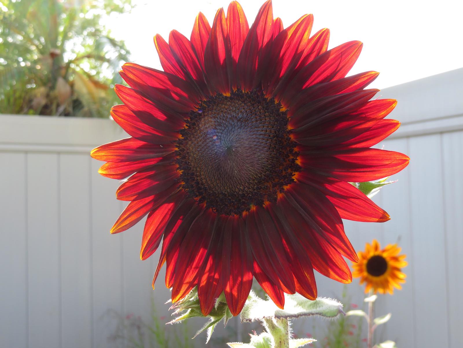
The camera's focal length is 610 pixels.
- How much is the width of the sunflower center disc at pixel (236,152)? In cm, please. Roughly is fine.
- About 8 cm across.
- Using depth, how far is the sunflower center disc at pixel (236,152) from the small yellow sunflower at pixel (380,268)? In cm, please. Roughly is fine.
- Around 64 cm, point to point.
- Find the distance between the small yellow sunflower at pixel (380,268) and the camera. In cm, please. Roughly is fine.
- Around 97 cm.
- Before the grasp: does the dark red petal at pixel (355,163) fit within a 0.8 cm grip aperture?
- Nope.
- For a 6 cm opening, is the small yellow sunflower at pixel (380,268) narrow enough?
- Nope.
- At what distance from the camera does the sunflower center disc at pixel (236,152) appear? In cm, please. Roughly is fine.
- Looks like 39 cm.
